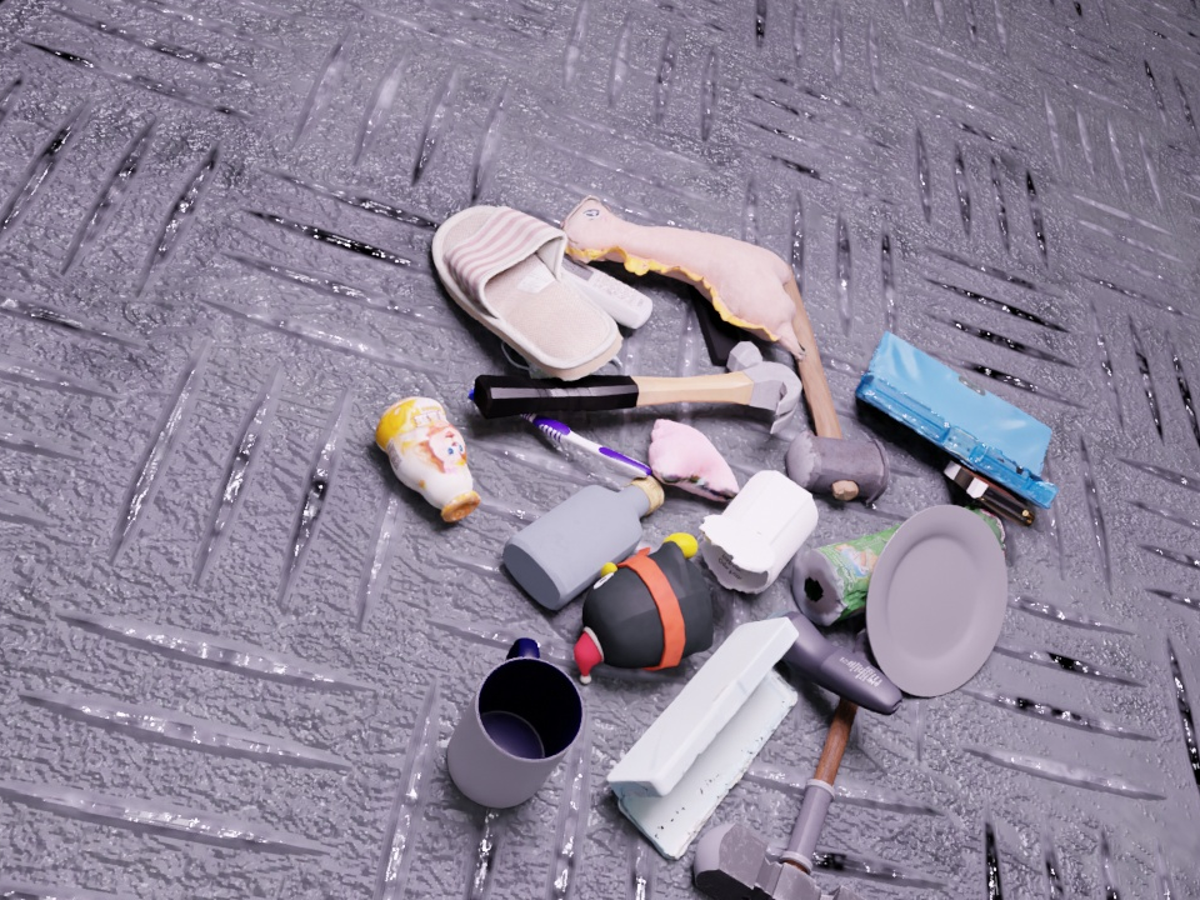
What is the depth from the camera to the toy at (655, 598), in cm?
94.3
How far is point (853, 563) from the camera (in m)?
1.06
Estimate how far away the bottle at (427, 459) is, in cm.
97.1
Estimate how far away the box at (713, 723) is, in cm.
92.8
